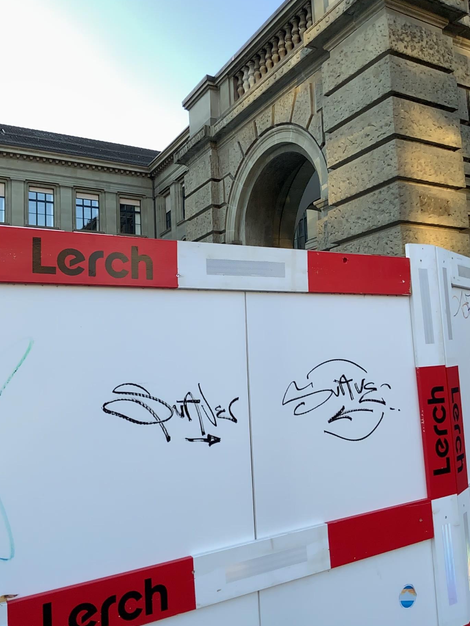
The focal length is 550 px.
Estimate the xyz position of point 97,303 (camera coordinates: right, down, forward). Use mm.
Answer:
(-393, -27, 1562)

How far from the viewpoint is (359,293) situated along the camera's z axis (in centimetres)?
204

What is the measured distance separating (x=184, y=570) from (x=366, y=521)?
2.33 feet

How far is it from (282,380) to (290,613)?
2.46ft

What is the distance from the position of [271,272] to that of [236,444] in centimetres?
58

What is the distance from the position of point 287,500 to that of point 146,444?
542 mm

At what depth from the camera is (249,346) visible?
1.80m

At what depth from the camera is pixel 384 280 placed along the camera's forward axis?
6.92 ft

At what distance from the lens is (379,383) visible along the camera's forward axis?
2063mm

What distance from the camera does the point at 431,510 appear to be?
2.10m

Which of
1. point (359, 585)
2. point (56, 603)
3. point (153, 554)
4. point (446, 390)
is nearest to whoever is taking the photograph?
point (56, 603)

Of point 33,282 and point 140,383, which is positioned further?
point 140,383

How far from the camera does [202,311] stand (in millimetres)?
1731

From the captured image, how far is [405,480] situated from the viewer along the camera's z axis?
2076 millimetres

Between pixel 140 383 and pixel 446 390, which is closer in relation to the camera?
pixel 140 383

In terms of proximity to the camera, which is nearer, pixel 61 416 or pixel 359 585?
pixel 61 416

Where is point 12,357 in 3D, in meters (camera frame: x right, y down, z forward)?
(-0.58, 0.12, 1.43)

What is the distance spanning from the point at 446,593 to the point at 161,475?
1.29 m

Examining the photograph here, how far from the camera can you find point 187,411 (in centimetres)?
167

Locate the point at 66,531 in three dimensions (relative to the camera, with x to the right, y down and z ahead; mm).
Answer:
(-449, 584, 1459)

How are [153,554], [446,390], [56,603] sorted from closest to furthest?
[56,603] → [153,554] → [446,390]

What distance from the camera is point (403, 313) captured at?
2.17 meters

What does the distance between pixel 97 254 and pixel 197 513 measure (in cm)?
83
